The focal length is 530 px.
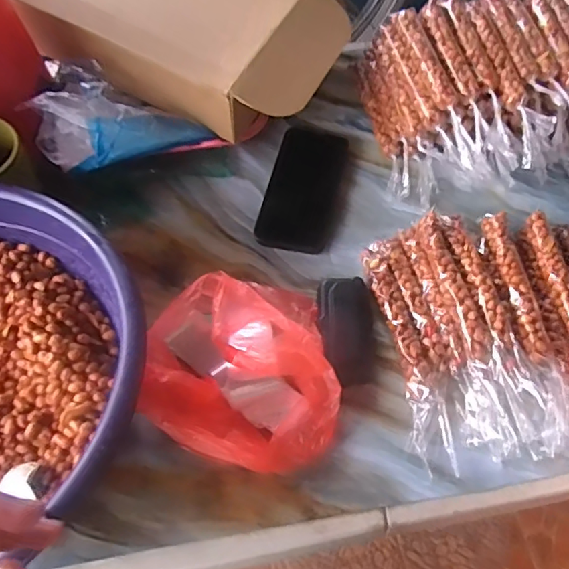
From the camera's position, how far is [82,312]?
0.489 metres

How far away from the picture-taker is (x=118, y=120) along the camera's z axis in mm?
553

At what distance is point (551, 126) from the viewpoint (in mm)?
540

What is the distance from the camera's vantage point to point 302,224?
0.585 meters

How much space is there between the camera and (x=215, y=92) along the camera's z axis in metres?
0.543

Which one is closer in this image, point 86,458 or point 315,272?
point 86,458

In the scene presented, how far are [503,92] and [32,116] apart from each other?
0.483 metres

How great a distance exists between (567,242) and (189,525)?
1.503 ft

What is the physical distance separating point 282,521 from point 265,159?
391 millimetres

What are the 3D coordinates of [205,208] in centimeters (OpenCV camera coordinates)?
(-8.3, -8.5, 60.6)

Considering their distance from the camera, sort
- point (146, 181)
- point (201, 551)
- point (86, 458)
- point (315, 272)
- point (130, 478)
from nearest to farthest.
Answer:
point (86, 458), point (201, 551), point (130, 478), point (315, 272), point (146, 181)

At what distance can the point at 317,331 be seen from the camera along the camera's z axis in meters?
0.507

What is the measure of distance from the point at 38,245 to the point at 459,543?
3.708 ft

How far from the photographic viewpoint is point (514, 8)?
0.586 meters

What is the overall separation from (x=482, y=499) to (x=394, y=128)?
0.401 metres

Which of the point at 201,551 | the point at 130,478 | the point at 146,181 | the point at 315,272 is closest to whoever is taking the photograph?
the point at 201,551

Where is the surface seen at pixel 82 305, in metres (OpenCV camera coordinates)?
(-0.173, 0.019, 0.494)

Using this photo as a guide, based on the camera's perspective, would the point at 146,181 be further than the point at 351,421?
Yes

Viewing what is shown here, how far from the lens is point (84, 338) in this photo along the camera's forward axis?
1.575ft

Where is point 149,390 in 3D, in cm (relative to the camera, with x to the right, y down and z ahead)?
(-10.6, 8.6, 44.8)

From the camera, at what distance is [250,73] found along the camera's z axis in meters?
0.547

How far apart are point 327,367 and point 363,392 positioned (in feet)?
0.179

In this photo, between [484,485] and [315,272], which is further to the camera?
[315,272]
